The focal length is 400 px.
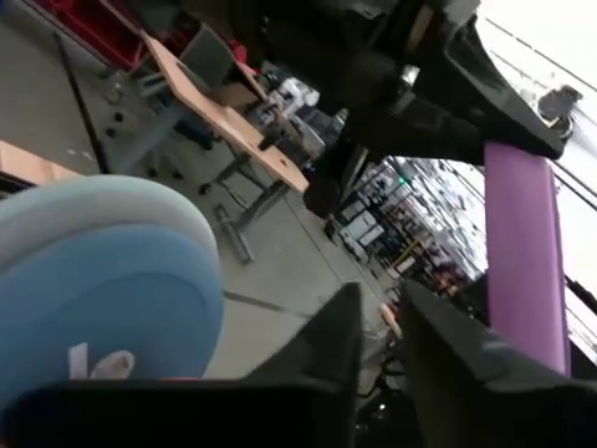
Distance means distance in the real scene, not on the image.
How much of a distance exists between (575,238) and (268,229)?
116.84 inches

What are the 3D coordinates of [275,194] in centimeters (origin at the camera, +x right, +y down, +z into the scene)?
(-19.1, -25.6, 356.2)

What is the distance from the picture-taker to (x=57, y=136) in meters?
2.447

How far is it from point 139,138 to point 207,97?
1.570 feet

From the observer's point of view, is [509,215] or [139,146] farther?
[139,146]

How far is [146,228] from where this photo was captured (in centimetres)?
34.1

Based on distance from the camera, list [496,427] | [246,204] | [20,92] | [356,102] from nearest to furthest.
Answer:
[496,427] < [356,102] < [20,92] < [246,204]

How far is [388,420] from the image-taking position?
2374 millimetres

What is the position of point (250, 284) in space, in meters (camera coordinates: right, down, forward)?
(-0.357, 0.462, 3.123)

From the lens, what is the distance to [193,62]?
2658 millimetres

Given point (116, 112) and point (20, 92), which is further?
point (116, 112)

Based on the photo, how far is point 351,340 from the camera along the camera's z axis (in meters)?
0.073

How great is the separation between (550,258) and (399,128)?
3.28 inches

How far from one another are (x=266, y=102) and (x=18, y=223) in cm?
342.4

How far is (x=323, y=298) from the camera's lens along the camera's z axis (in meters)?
4.237

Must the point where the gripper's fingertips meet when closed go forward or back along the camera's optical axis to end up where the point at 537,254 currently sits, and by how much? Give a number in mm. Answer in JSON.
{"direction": "forward", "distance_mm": 39}

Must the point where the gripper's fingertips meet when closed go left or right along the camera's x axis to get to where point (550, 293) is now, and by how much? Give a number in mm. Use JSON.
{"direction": "right", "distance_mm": 76}

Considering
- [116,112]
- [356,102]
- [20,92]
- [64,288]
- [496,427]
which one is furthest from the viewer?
[116,112]

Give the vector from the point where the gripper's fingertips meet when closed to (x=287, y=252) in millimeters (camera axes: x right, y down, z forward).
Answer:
(-123, 282, 4253)

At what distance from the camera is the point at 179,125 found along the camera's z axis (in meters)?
3.074

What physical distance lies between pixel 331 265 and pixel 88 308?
16.311 feet

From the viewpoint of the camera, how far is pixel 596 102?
11.127 feet

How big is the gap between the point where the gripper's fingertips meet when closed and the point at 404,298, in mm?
16

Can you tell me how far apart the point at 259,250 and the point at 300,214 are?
2043mm

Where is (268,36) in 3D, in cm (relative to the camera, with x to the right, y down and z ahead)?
(-1.3, -8.4, 18.1)

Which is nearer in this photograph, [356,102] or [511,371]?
[511,371]

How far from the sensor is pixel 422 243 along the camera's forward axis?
5.242 metres
